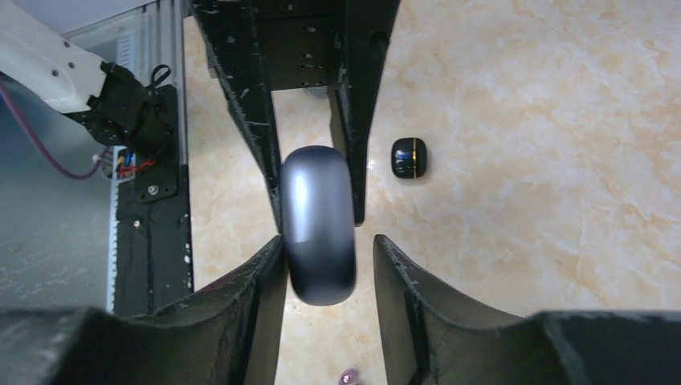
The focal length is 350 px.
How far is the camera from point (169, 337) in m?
0.042

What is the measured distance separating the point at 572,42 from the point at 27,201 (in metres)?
0.849

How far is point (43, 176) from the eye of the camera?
572 mm

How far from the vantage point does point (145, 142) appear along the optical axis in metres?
0.494

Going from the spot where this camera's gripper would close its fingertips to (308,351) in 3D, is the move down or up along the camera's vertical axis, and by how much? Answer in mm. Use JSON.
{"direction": "down", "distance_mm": 162}

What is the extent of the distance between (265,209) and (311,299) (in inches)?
13.64

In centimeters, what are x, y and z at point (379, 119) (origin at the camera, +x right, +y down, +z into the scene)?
(5.3, -10.4, 47.4)

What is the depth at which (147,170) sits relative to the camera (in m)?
0.521

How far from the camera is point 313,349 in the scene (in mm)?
402

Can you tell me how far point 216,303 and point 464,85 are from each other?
464mm

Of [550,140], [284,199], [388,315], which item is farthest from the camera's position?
[550,140]

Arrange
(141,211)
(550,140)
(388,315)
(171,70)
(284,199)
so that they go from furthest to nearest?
(171,70)
(141,211)
(550,140)
(284,199)
(388,315)

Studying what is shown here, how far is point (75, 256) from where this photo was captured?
508 millimetres

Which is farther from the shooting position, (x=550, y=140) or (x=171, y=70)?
(x=171, y=70)

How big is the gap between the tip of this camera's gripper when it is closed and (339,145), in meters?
0.045

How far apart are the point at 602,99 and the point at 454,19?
0.221m

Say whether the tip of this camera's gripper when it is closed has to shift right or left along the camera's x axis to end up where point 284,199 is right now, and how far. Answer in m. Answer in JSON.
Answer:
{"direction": "left", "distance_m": 0.018}

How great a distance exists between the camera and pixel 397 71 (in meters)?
0.491

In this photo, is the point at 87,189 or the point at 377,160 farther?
the point at 87,189

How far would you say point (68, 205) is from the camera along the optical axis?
0.541 m

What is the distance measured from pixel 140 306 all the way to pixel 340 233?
443 millimetres

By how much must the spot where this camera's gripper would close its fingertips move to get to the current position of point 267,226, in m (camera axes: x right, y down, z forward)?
(-0.093, 0.022, 0.313)

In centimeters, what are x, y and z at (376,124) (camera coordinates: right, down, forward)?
(4.8, -9.6, 47.4)

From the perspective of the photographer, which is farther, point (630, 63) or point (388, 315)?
point (630, 63)

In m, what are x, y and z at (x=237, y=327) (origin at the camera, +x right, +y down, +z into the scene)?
(-0.021, 0.027, 0.070)

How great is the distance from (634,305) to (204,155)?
0.558m

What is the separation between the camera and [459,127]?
44.6cm
